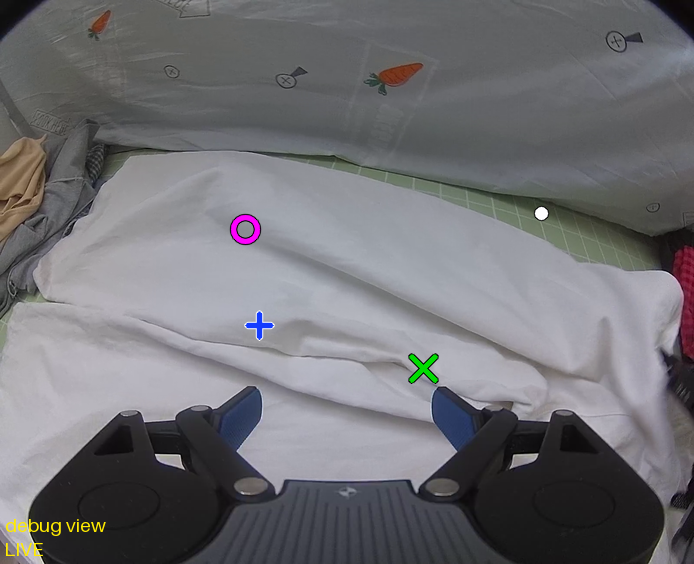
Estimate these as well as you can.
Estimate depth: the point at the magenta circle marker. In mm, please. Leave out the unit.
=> 325
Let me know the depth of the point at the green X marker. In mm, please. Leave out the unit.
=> 262
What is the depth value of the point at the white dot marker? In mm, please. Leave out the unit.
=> 402
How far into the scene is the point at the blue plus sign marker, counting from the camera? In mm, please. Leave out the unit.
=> 279
